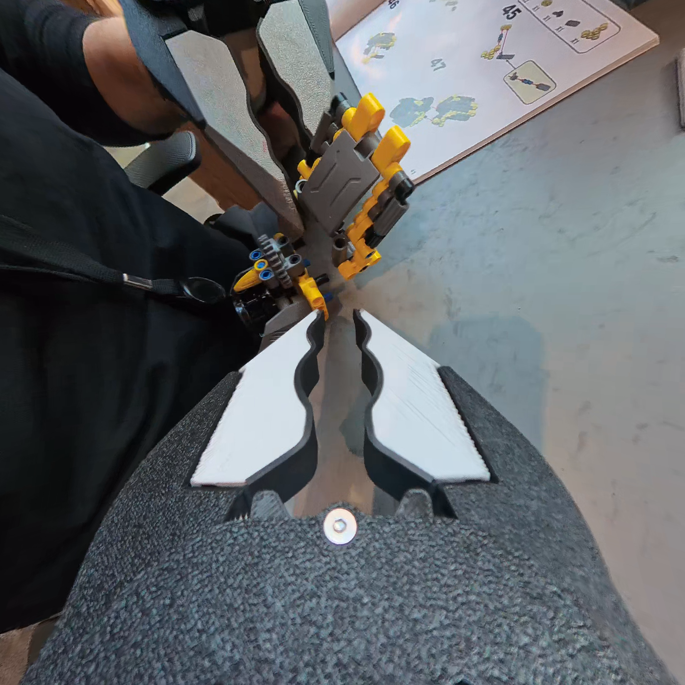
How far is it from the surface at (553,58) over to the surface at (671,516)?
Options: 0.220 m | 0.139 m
0.220 m
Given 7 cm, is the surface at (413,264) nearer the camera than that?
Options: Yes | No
No
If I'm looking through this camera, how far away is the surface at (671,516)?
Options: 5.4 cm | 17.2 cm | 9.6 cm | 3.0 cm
9.6 cm
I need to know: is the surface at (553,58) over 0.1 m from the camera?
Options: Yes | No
Yes
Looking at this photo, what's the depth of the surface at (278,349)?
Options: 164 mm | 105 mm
105 mm
